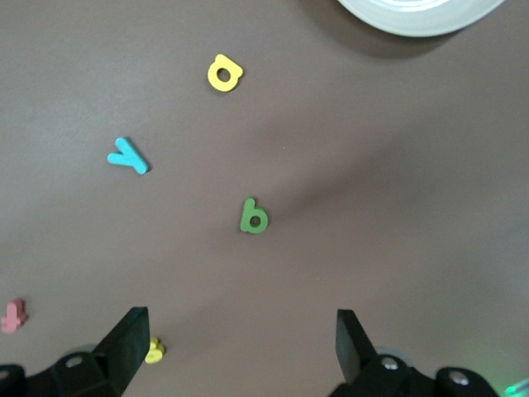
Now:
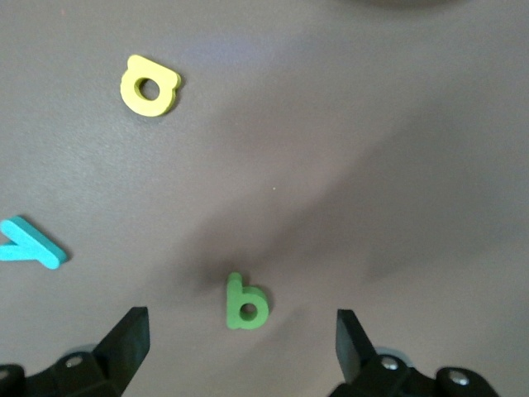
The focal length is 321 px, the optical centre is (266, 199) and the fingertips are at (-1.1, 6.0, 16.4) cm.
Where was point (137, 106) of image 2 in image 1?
[215, 83]
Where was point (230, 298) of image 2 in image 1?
[245, 211]
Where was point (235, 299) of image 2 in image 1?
[248, 212]
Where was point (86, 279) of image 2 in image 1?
[157, 184]
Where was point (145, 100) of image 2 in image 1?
[220, 81]
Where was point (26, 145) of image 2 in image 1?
[141, 95]
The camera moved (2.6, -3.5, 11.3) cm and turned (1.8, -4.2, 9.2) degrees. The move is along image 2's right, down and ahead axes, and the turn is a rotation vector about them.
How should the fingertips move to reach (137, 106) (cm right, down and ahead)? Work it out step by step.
Same point in image 1: (215, 83)
Lens distortion: small
Corrected for the turn = (215, 83) rotated by (-1.8, 4.2, -9.2) degrees = (223, 103)
Shift in x = 223 - 137 = 86 px
Pixels from centre = 223 - 266 = -43 px
Depth = (focal length · move right - pixels from centre · move ahead) / shift = (321 · 2.6 - (-43) · 11.3) / 86 = (834.6 - (-485.9)) / 86 = 1320.5 / 86 = 15.4 cm
Right of the camera = (x - centre x) · depth / focal length = (137 - 266) · 15.4 / 321 = -6.2 cm
Down from the camera = (y - centre y) · depth / focal length = (106 - 199) · 15.4 / 321 = -4.5 cm
From the fingertips = (right, down, depth) - fingertips = (-6.2, -4.5, 15.4) - (-1.1, 6.0, 16.4) = (-5.1, -10.5, -1.0) cm
Would the fingertips close on that exact spot? no
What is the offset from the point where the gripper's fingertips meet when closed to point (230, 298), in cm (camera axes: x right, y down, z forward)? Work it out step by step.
Same point in image 1: (245, 211)
Lens distortion: small
Corrected for the turn = (245, 211) rotated by (-1.8, 4.2, -9.2) degrees = (271, 222)
Shift in y = 222 - 298 = -76 px
Pixels from centre = 222 - 199 = 23 px
Depth = (focal length · move down - pixels from centre · move ahead) / shift = (321 · (-3.5) - 23 · 11.3) / (-76) = (-1123.5 - 259.9) / (-76) = -1383.4 / (-76) = 18.2 cm
Right of the camera = (x - centre x) · depth / focal length = (230 - 266) · 18.2 / 321 = -2.0 cm
Down from the camera = (y - centre y) · depth / focal length = (298 - 199) · 18.2 / 321 = 5.6 cm
From the fingertips = (right, down, depth) - fingertips = (-2.0, 5.6, 18.2) - (-1.1, 6.0, 16.4) = (-0.9, -0.4, 1.8) cm
Would the fingertips close on that exact spot? no
